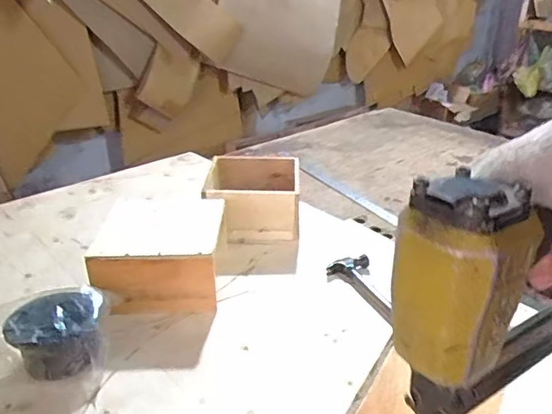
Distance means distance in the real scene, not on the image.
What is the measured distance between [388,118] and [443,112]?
1.161 m

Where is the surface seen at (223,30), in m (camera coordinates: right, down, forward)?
(-0.173, -0.585, 1.713)

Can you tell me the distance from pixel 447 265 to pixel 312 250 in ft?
1.963

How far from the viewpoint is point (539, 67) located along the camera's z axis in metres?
2.444

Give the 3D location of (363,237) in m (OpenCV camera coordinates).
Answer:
(0.156, 0.054, 0.910)

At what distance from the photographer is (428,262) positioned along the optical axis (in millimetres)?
240

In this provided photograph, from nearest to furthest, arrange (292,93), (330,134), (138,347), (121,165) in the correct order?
(138,347)
(330,134)
(121,165)
(292,93)

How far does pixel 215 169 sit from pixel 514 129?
7.303ft

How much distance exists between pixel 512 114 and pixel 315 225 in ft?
6.897

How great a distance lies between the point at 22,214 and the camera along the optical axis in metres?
0.994

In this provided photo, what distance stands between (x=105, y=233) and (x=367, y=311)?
14.77 inches

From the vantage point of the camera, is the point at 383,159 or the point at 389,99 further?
the point at 389,99

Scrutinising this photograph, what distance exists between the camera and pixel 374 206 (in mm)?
1052

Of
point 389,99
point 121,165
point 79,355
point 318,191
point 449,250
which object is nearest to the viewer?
point 449,250

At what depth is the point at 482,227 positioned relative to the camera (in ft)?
0.746

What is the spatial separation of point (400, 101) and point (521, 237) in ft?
7.590

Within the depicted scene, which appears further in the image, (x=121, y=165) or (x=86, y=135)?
(x=121, y=165)

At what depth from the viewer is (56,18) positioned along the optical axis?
149.8 centimetres

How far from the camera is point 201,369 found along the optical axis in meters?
0.621

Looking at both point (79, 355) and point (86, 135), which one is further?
point (86, 135)

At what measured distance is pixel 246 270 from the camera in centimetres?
80.6

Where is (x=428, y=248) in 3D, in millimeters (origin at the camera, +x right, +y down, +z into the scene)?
(72, 20, 238)

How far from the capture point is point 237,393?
58.2 cm
